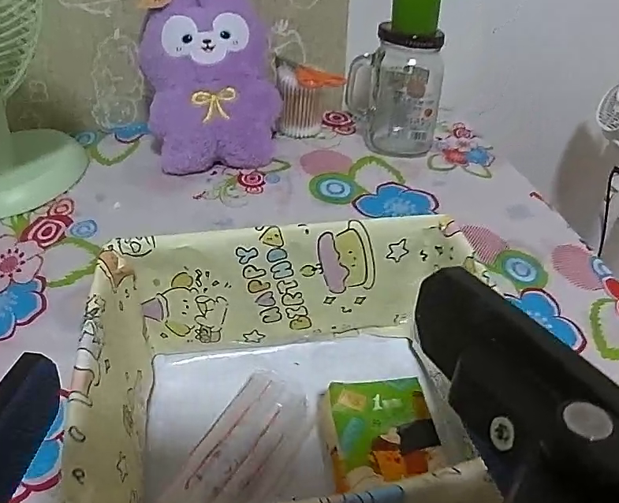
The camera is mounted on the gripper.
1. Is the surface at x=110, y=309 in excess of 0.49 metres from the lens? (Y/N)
N.
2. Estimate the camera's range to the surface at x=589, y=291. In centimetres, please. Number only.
37.1
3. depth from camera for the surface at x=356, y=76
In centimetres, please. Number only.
52.8
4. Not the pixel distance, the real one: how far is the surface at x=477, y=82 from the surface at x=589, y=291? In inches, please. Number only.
15.8
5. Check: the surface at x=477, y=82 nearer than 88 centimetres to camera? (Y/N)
Y.
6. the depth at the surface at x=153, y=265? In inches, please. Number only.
9.7
